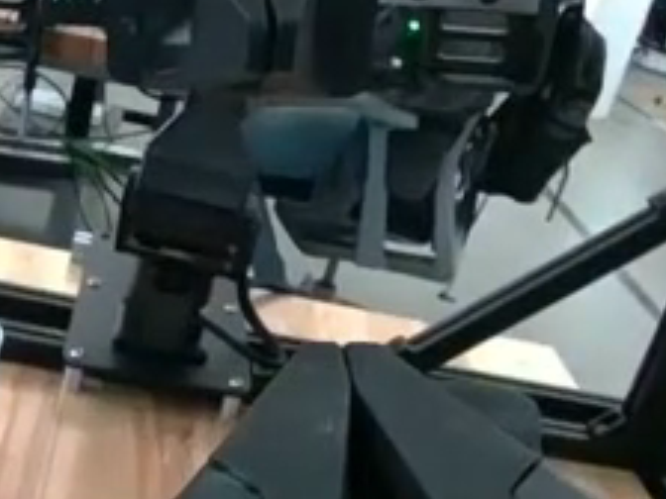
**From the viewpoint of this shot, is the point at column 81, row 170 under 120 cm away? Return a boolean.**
false

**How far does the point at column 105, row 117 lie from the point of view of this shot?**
274.0 cm

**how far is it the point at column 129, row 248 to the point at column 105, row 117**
221.0 cm

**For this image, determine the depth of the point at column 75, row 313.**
66.7 cm

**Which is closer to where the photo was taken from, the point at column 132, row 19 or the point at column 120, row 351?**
the point at column 132, row 19

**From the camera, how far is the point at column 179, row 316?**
64.3 cm

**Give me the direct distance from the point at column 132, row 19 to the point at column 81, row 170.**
243.7 cm

